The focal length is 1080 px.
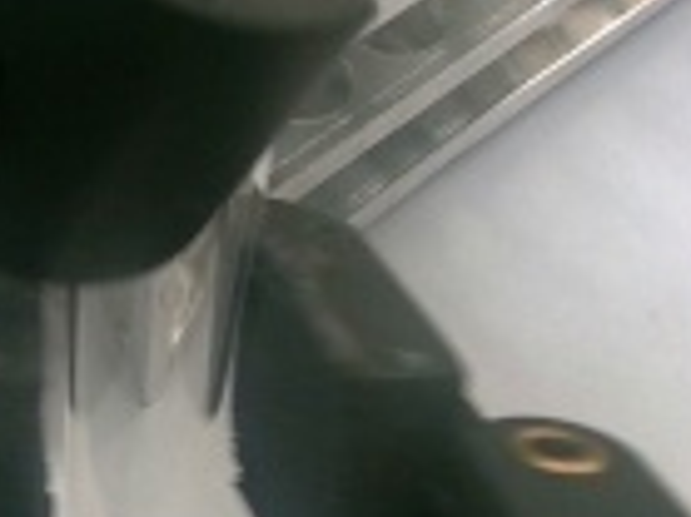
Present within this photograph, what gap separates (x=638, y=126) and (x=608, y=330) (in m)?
0.06

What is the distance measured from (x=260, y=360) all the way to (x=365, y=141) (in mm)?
101

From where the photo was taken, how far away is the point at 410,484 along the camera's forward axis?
0.259 feet

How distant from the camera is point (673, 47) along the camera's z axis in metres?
0.27

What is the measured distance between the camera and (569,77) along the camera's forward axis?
0.26 meters

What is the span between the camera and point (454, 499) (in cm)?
7.4

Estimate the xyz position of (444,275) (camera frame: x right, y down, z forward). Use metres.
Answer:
(0.018, 0.004, 0.221)

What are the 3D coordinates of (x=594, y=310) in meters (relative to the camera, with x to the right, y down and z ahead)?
(0.045, 0.010, 0.222)

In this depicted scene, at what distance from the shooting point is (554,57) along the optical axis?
0.788ft

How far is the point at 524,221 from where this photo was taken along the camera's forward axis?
23.2 cm

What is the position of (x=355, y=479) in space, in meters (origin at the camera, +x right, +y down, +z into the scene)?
(0.000, 0.015, 0.077)

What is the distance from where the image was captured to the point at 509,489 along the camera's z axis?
0.07 metres

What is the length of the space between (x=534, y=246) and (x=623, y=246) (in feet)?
0.06

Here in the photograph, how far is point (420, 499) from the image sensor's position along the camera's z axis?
0.08 meters

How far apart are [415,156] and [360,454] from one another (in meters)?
0.14

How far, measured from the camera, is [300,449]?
0.08 meters
